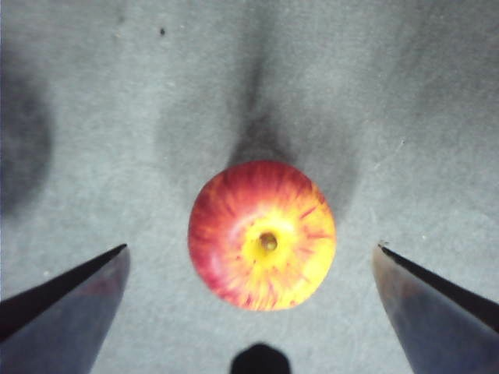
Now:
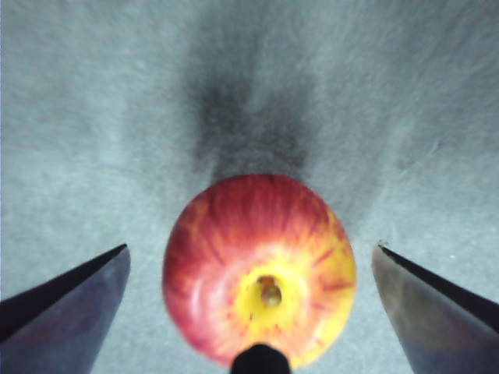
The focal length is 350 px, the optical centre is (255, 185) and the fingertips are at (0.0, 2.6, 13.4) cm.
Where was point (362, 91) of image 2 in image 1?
[340, 101]
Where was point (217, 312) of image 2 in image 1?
[229, 254]
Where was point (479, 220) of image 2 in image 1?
[443, 205]
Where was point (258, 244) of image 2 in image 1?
[259, 202]
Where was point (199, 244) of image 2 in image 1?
[217, 202]
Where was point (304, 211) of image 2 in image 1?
[293, 179]
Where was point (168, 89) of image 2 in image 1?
[191, 102]
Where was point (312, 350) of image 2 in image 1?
[301, 286]
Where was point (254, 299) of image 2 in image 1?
[257, 249]
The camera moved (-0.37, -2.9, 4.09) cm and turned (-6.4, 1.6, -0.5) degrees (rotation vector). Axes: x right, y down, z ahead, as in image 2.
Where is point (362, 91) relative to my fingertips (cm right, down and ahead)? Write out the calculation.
In image 1: (340, 101)
Lens distortion: small
With the camera's turn undone = (340, 101) rotated by (6.4, -1.6, 0.5) degrees = (333, 60)
Shift in y = 60 − 91 = -31 px
Pixels from centre = 60 − 185 = -125 px
Depth = (focal length × move down − pixels from centre × move ahead) ÷ shift = (350 × (-2.9) − (-125) × 4.09) ÷ (-31) = (-1015 − (-511.25)) ÷ (-31) = -503.75 ÷ (-31) = 16.2 cm
Right of the camera = (x − centre x) × depth ÷ focal length = (362 − 255) × 16.2 ÷ 350 = 5.0 cm
Down from the camera = (y − centre y) × depth ÷ focal length = (91 − 185) × 16.2 ÷ 350 = -4.4 cm
From the fingertips = (right, down, depth) − fingertips = (5.0, -4.4, 16.2) − (0.0, 2.6, 13.4) = (5.0, -7.0, 2.8) cm
Between the fingers? no
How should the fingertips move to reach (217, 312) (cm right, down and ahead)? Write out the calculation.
In image 1: (229, 254)
Lens distortion: small
With the camera's turn undone = (229, 254) rotated by (6.4, -1.6, 0.5) degrees = (219, 214)
Shift in y = 214 − 312 = -98 px
Pixels from centre = 214 − 185 = 29 px
Depth = (focal length × move down − pixels from centre × move ahead) ÷ shift = (350 × (-2.9) − 29 × 4.09) ÷ (-98) = (-1015 − 118.61) ÷ (-98) = -1133.61 ÷ (-98) = 11.6 cm
Right of the camera = (x − centre x) × depth ÷ focal length = (217 − 255) × 11.6 ÷ 350 = -1.3 cm
Down from the camera = (y − centre y) × depth ÷ focal length = (312 − 185) × 11.6 ÷ 350 = 4.2 cm
From the fingertips = (right, down, depth) − fingertips = (-1.3, 4.2, 11.6) − (0.0, 2.6, 13.4) = (-1.3, 1.6, -1.8) cm
Between the fingers? yes
